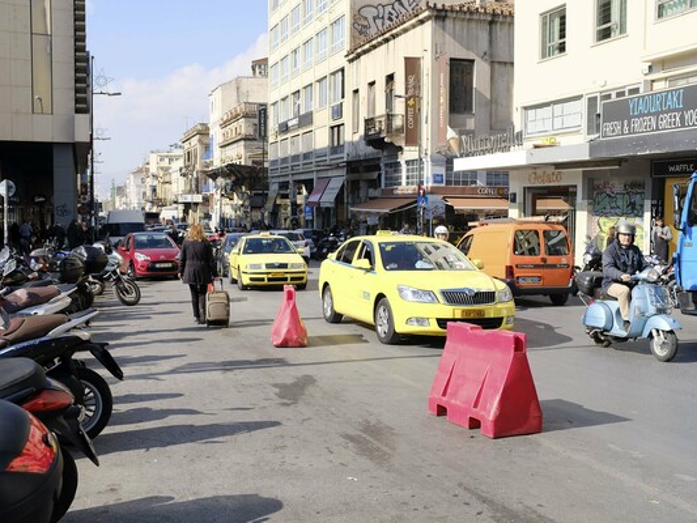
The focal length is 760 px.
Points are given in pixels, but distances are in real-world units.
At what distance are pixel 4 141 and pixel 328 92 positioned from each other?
85.6ft

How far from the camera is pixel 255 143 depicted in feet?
261

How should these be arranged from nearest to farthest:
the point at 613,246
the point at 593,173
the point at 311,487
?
the point at 311,487
the point at 613,246
the point at 593,173

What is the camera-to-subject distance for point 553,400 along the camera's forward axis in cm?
757

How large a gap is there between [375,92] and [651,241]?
24.9 m

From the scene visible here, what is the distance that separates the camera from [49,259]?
15.5 meters

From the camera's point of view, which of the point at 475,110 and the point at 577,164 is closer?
the point at 577,164

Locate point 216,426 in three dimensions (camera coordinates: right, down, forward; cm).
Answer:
(-114, 143, 654)

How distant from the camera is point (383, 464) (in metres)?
5.46

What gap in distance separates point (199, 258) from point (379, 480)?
822cm

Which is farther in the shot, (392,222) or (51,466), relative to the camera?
(392,222)

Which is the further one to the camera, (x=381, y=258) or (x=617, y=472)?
(x=381, y=258)

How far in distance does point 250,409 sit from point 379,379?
1.87 metres

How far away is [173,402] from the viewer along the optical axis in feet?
24.7

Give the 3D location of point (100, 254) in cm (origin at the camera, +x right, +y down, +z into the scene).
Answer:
(-486, -14, 1480)

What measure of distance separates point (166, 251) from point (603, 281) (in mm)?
15499

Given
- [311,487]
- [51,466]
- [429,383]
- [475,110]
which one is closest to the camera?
[51,466]

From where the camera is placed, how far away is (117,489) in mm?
5013

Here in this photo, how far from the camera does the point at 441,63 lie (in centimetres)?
3867

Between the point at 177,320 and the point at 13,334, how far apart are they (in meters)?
8.04

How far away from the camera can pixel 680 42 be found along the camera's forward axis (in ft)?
70.0

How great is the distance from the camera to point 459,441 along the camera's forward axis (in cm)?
609

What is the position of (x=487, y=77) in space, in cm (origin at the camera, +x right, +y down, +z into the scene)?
(724, -960, 3973)
